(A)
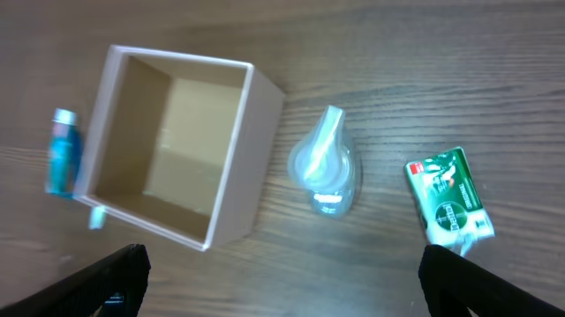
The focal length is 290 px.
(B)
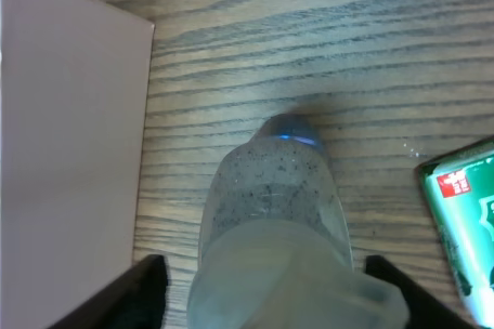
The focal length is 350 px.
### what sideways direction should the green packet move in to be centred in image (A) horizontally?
left

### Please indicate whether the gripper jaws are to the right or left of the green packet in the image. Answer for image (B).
left

